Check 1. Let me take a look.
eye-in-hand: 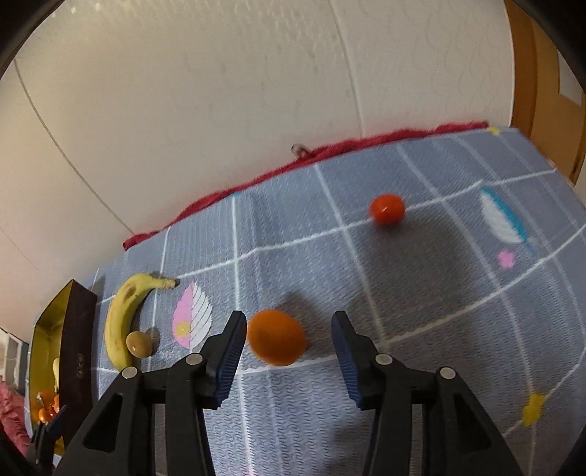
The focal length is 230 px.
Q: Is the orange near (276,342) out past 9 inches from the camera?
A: no
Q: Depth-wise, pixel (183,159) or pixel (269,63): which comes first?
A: pixel (269,63)
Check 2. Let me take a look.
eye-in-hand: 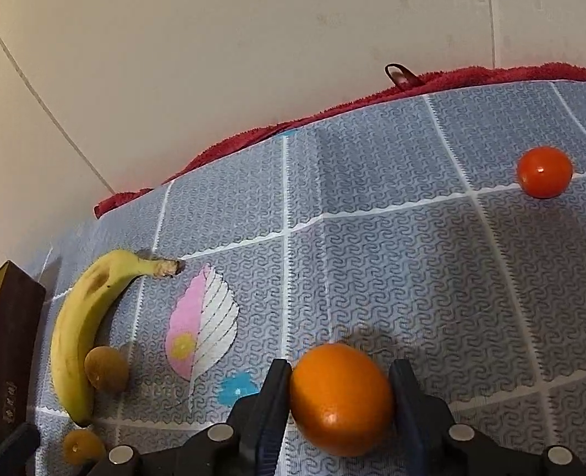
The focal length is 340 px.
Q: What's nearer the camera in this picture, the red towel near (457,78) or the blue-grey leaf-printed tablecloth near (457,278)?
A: the blue-grey leaf-printed tablecloth
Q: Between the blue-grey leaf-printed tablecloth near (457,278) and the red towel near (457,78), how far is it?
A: 6.8 inches
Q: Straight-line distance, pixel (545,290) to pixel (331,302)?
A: 3.8 inches
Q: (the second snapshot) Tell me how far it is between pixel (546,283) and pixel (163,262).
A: 8.3 inches
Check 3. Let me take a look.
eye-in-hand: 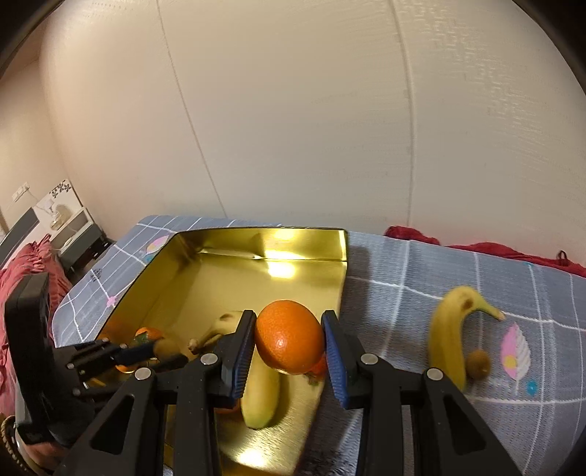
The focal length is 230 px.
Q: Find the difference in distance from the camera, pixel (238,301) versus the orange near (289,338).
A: 6.7 inches
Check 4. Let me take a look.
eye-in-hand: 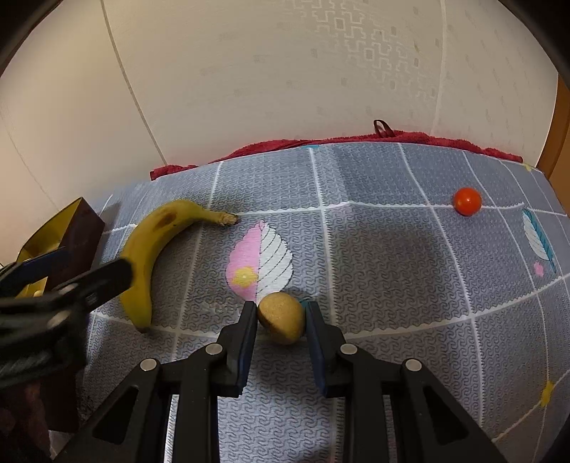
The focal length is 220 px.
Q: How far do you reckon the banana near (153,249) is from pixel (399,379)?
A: 7.2 inches
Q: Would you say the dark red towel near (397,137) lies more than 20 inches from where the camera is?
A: no
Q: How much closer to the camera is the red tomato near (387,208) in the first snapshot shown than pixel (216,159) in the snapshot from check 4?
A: 4.5 inches
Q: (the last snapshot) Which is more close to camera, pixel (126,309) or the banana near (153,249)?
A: pixel (126,309)
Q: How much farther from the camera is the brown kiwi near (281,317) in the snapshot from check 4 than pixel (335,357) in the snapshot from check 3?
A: 0.9 inches
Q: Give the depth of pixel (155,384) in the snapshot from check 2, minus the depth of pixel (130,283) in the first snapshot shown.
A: -2.1 inches
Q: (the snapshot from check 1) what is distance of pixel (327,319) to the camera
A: 6.0 inches
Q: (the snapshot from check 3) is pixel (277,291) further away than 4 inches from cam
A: yes
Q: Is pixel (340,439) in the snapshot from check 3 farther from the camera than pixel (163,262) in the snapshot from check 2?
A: no
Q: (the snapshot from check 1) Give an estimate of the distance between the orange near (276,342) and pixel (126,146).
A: 11.4 inches
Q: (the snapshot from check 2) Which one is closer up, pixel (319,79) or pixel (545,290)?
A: pixel (545,290)
